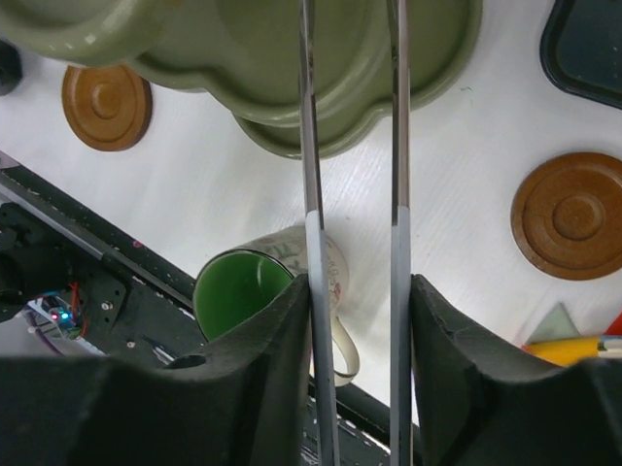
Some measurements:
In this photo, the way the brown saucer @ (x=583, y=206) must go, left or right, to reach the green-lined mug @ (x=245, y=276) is left.
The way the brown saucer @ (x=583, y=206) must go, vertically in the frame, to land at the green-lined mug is down.
